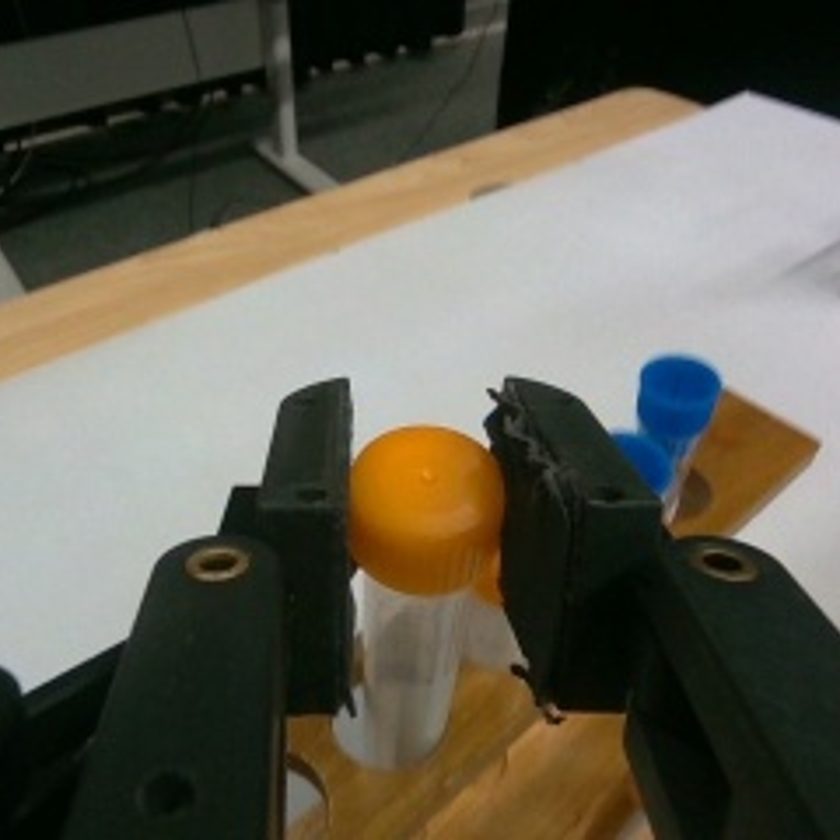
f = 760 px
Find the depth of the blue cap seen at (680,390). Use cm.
The camera is 15.9 centimetres from the blue cap seen at (680,390).

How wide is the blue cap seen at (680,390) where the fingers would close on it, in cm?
Maybe 1.6 centimetres.

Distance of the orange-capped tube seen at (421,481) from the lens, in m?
Looks like 0.088 metres.

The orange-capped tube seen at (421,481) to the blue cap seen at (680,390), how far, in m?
Looks like 0.095 metres.

